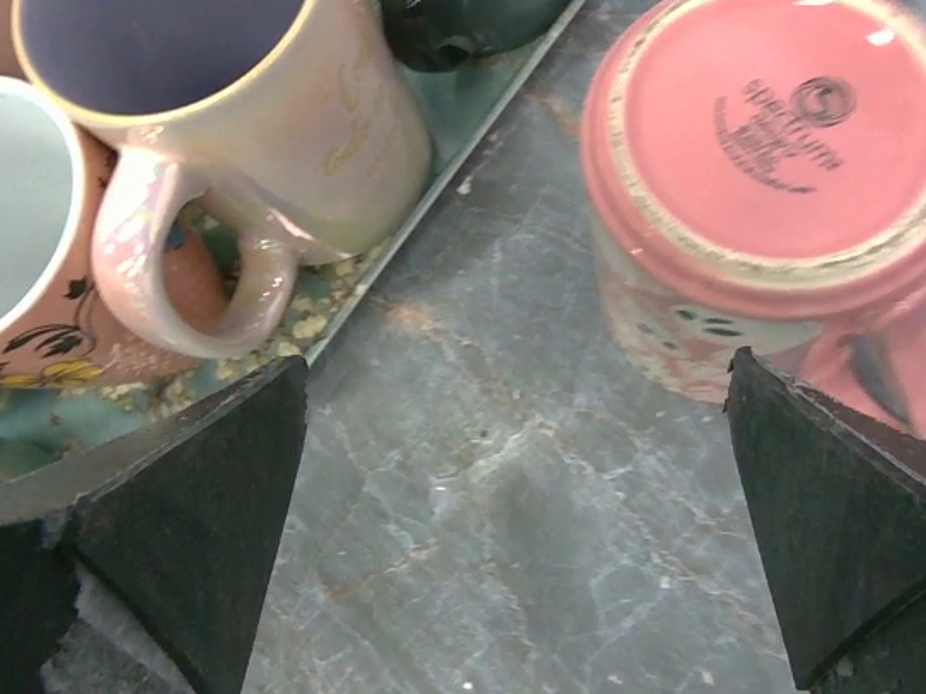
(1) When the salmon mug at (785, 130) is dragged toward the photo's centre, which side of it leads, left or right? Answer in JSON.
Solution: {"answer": "left"}
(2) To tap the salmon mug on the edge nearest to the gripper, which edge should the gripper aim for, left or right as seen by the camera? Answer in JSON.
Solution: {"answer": "left"}
